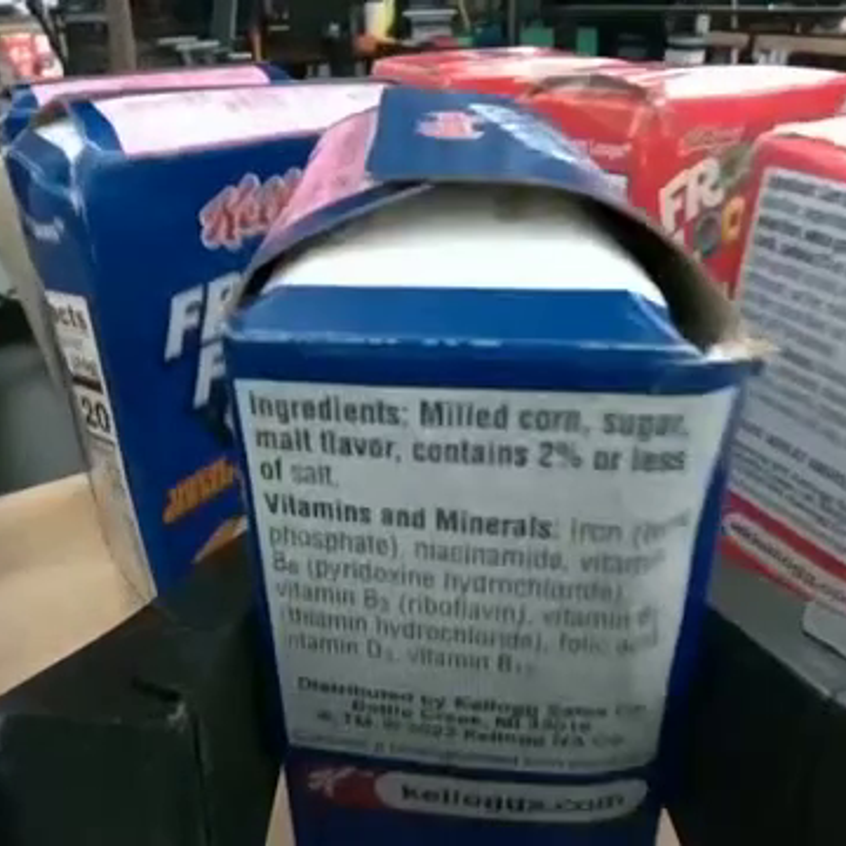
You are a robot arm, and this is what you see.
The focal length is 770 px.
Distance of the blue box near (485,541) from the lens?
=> about 0.063 m
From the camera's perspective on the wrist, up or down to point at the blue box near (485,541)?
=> up
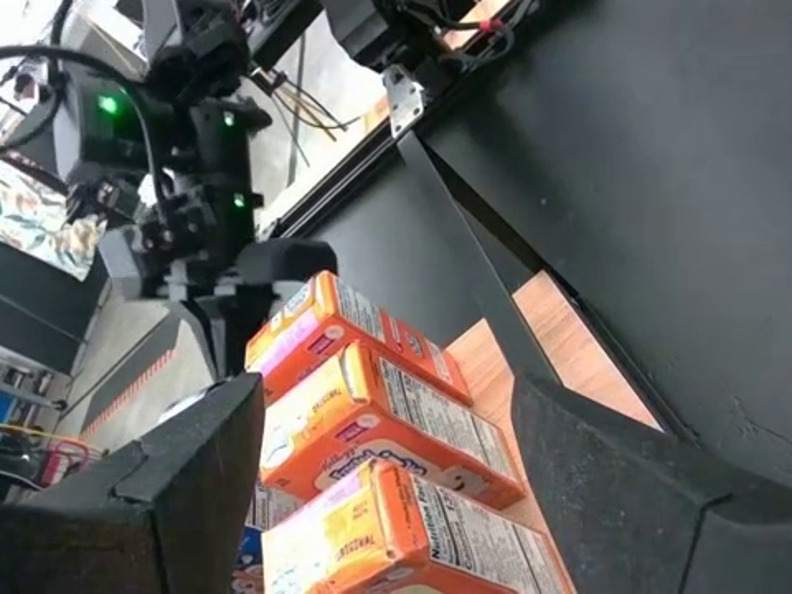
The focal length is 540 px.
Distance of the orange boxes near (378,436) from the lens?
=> about 0.237 m
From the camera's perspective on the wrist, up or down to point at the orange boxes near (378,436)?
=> down
